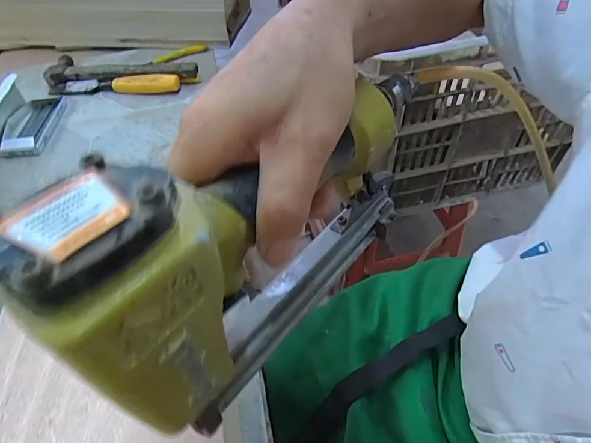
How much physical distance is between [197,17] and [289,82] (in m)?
0.622

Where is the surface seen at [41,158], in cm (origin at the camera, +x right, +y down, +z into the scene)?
(-37.0, -9.1, 55.0)

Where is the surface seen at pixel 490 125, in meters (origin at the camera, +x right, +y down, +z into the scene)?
(0.301, -0.148, 0.605)

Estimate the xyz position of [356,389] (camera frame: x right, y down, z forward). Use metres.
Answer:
(0.056, 0.154, 0.361)

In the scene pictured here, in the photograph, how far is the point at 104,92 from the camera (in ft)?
2.098

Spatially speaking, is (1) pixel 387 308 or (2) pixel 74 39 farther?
(2) pixel 74 39

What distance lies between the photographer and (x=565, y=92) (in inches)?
8.77

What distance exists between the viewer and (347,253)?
27.4 centimetres

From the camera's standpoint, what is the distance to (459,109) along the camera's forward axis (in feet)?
1.870

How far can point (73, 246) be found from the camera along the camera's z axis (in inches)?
4.02

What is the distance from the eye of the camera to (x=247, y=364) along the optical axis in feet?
0.723

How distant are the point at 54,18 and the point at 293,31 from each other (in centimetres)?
78.7

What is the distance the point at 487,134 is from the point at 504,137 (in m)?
0.032

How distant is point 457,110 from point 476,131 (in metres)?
0.066

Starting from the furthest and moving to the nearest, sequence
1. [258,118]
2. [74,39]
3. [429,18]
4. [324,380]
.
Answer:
[74,39]
[324,380]
[429,18]
[258,118]

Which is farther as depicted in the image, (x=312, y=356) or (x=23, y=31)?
(x=23, y=31)

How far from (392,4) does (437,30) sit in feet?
0.239

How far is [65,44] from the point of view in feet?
2.490

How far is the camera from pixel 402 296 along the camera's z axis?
43.7cm

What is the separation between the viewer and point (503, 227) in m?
1.313

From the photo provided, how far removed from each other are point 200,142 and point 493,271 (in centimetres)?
30.5

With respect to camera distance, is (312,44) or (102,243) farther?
(312,44)

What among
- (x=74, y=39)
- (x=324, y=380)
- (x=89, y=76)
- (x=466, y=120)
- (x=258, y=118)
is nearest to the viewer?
(x=258, y=118)
